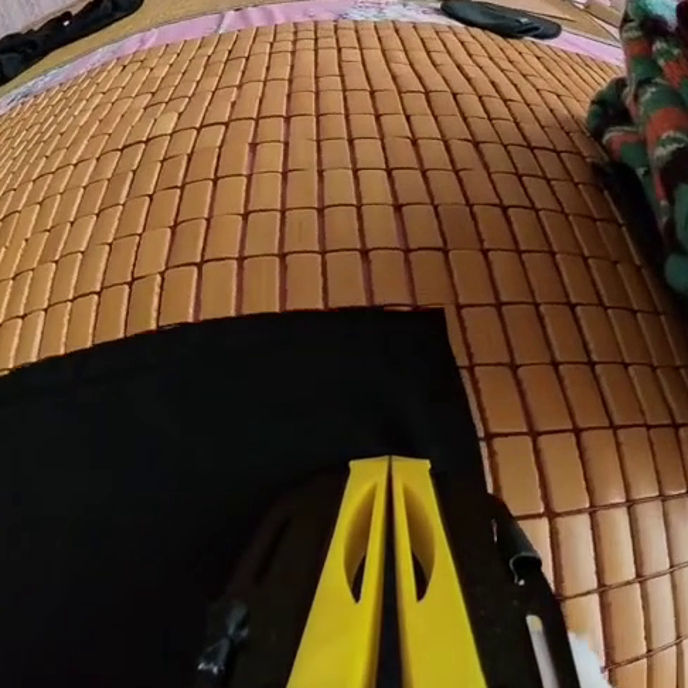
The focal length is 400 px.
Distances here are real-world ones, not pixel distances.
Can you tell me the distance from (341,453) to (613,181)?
0.26 metres

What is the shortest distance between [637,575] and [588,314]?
0.457 ft

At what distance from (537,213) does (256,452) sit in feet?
0.73

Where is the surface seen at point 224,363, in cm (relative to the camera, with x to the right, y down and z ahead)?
(-5.5, 0.7, 18.2)

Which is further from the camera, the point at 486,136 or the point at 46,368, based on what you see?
the point at 486,136

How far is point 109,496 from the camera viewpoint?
0.15 meters

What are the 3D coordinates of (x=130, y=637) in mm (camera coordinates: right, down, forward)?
(-94, 113, 121)

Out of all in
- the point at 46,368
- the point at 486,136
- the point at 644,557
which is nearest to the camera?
the point at 644,557

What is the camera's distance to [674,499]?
144 millimetres

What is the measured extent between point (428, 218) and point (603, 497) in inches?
7.00

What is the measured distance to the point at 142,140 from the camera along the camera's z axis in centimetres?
29.3

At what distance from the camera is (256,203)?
24.1cm

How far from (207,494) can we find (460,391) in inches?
4.71

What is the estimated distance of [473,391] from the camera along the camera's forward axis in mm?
177

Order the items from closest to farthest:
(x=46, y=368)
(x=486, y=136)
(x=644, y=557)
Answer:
(x=644, y=557), (x=46, y=368), (x=486, y=136)

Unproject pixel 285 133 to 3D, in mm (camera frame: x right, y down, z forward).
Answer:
(-44, -157, 282)

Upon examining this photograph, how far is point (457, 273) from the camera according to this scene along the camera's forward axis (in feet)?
0.69

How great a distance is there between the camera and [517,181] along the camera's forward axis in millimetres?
252

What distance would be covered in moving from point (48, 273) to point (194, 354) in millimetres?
149

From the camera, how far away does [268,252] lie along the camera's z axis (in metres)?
0.22

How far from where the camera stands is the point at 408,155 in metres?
0.26

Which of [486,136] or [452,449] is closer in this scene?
[452,449]

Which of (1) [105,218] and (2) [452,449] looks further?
(1) [105,218]
